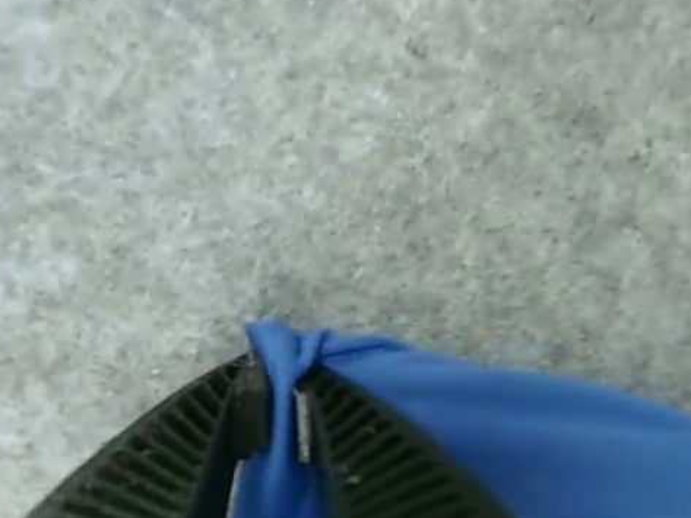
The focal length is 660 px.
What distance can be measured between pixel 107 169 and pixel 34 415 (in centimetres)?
4.6

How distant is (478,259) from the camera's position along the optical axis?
0.128 metres

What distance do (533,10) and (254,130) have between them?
55 millimetres

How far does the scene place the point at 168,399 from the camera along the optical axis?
109 millimetres

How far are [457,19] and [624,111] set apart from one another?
37 millimetres

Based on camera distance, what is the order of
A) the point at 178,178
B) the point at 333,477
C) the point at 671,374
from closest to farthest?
the point at 333,477
the point at 178,178
the point at 671,374

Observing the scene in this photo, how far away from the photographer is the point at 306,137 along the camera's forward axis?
118mm

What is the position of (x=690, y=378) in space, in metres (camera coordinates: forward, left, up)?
(0.140, -0.069, -0.024)

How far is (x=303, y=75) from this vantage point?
11.6 centimetres

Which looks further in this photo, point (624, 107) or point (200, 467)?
point (624, 107)

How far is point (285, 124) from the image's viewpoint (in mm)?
117

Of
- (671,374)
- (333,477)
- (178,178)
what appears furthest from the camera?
(671,374)

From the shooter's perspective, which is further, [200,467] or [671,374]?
[671,374]

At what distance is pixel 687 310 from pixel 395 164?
67 mm

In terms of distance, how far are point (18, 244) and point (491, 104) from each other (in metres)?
0.087

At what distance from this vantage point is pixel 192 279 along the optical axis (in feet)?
0.387

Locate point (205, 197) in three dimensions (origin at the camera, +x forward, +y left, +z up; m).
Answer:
(0.116, 0.025, 0.011)

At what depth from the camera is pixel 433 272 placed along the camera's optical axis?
127 mm

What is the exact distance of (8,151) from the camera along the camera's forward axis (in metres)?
0.108

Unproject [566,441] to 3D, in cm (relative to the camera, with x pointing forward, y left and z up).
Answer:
(12.7, -4.1, -3.4)

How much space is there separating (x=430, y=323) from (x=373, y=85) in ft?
0.149

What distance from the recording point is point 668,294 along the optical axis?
13.7cm
